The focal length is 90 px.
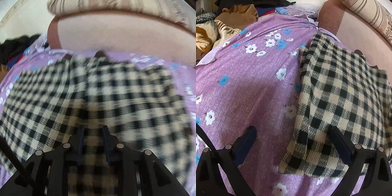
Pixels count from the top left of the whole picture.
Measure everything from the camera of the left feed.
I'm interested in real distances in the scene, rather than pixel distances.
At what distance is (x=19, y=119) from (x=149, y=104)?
25.2 centimetres

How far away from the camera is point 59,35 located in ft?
1.012

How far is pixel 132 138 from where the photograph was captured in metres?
0.109

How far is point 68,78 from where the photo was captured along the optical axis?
20.1 centimetres

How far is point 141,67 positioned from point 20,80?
374mm

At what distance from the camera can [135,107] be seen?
0.138 meters

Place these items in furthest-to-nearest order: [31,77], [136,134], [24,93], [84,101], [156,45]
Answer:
[156,45]
[31,77]
[24,93]
[84,101]
[136,134]

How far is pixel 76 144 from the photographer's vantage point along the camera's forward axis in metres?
0.080

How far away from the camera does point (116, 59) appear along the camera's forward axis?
27.1 centimetres

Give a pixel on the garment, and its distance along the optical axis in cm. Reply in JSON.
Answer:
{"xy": [88, 96], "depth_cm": 16.4}

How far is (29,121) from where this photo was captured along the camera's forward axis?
135mm

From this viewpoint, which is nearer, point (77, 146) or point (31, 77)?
point (77, 146)

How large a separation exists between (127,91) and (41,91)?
0.184m

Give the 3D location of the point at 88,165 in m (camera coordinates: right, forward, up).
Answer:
(-0.010, 0.094, -0.085)

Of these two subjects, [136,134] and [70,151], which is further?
[136,134]

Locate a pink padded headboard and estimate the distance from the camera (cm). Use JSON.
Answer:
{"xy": [124, 40], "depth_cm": 28.6}

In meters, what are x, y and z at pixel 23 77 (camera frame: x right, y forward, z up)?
(-0.239, 0.221, 0.071)

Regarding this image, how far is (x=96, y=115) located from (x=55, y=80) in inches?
5.22

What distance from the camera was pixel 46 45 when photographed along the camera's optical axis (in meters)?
0.375
